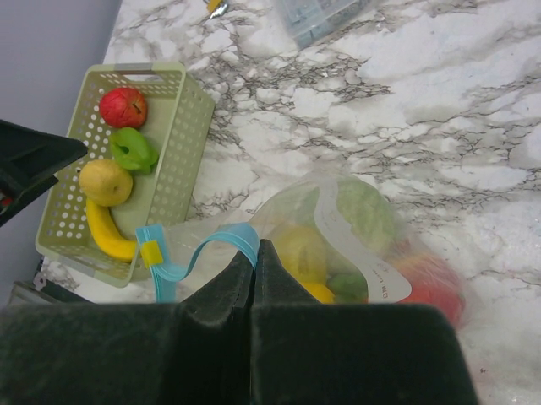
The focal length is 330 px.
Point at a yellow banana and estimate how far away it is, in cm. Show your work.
Location: (112, 242)
Endpoints: (95, 241), (114, 225)
Apparent size = √((114 − 95)² + (241 − 225)²) = 25 px
Physical size ≈ 3.6 cm
Depth = focal length × physical size ÷ apparent size = 330 × 3.6 ÷ 25 = 47.5 cm
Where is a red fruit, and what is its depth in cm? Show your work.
Location: (122, 107)
Endpoints: (99, 108), (146, 108)
Apparent size = 146 − 99 = 47 px
Physical size ≈ 7.0 cm
Depth = focal length × physical size ÷ apparent size = 330 × 7.0 ÷ 47 = 49.1 cm
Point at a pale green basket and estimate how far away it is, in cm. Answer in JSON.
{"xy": [181, 109], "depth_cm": 42.6}
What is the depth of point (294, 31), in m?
0.43
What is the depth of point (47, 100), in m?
0.62
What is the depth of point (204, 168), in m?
0.48
